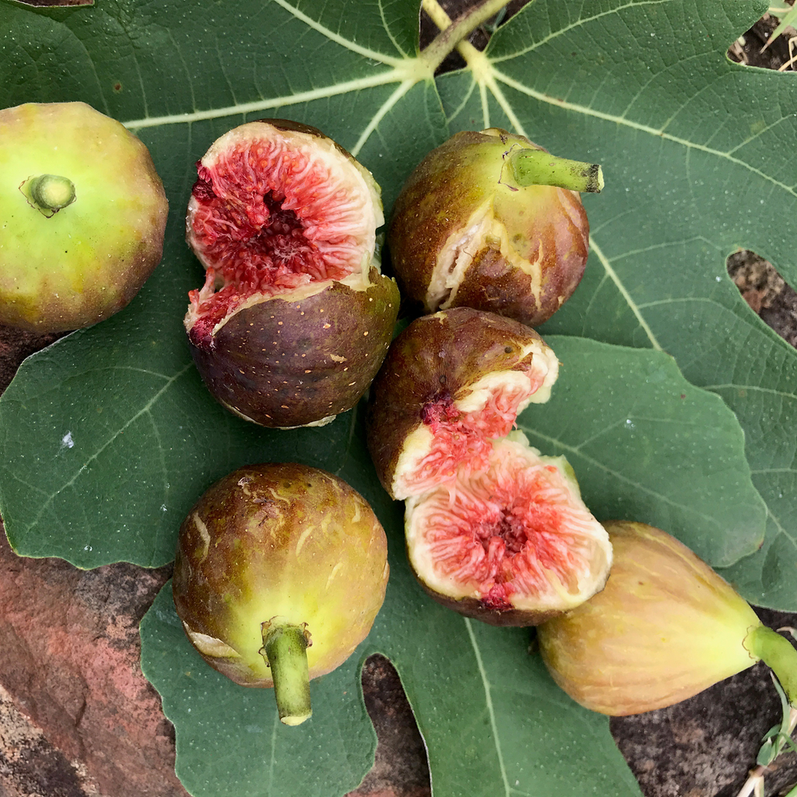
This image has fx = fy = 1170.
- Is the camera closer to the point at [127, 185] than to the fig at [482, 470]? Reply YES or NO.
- YES
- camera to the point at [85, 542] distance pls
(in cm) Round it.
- Depth: 24 cm.
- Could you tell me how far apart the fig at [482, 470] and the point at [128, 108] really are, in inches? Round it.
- It's about 4 in.
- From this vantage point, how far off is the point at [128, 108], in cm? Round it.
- Roughly 24 cm.
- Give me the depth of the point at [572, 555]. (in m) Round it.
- Approximately 0.24 m.
